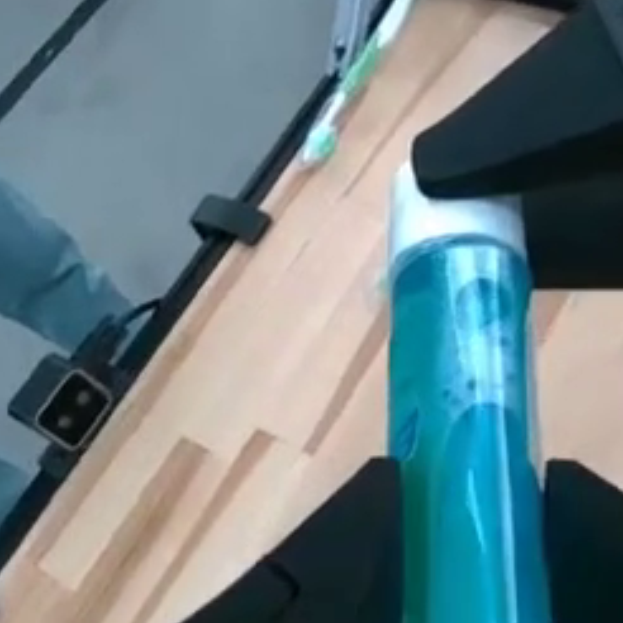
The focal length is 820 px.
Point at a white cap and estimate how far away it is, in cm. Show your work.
Location: (426, 219)
Edge pixels: (391, 210), (518, 205)
Apparent size = √((518 - 391)² + (210 - 205)²) = 127 px
Real size ≈ 2.0 cm
Distance = focal length · real size / apparent size = 820 · 2.0 / 127 = 12.9 cm
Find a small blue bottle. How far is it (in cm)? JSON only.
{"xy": [477, 616], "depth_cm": 9.3}
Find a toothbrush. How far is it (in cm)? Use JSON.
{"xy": [320, 148], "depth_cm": 58.8}
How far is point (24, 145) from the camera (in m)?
1.917
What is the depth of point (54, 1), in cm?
214.1
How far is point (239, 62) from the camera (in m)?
1.876
